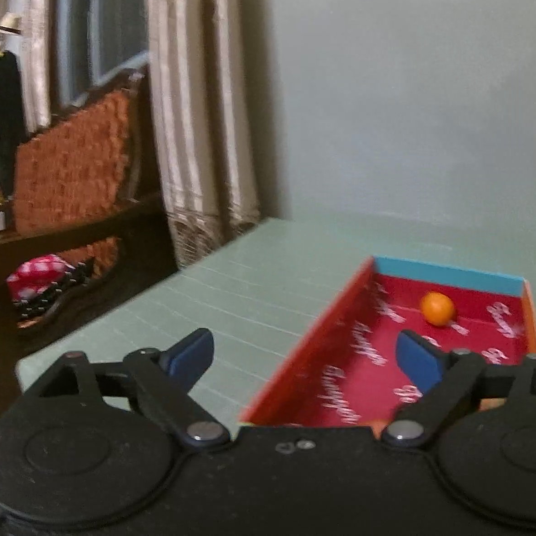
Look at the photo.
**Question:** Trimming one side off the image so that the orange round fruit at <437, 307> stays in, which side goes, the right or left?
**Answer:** Left

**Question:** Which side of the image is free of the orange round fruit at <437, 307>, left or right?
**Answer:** Left

